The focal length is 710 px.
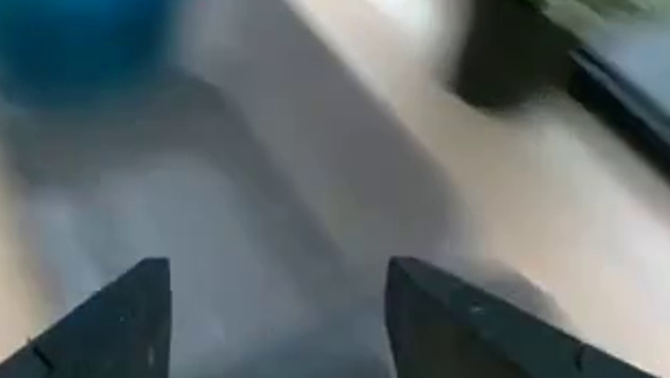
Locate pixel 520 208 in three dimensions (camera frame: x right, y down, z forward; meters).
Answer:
(0.089, 0.009, 0.371)

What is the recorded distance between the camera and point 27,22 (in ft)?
0.990

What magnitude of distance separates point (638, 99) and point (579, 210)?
0.274ft

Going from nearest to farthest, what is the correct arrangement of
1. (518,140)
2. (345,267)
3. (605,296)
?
(345,267), (605,296), (518,140)

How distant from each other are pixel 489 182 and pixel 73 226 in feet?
0.682

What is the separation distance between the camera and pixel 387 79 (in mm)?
411

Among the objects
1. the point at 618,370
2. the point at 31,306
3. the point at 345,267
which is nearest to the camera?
the point at 618,370

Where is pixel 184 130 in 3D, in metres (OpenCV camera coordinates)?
(-0.077, -0.030, 0.352)

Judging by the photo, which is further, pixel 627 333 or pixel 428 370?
pixel 627 333

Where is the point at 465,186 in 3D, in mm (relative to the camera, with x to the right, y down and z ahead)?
(64, -2, 374)

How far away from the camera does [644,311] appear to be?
34.9cm

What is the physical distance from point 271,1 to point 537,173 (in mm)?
171

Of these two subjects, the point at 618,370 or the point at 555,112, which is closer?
the point at 618,370

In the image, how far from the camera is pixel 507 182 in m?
0.380

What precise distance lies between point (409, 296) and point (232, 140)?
265 millimetres

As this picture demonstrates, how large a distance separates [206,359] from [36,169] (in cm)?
12.4

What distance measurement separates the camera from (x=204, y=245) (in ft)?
1.026

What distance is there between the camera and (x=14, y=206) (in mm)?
302

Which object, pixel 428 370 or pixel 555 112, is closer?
pixel 428 370

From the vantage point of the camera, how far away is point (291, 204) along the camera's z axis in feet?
1.102

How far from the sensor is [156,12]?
1.121ft

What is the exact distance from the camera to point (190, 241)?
31.3cm
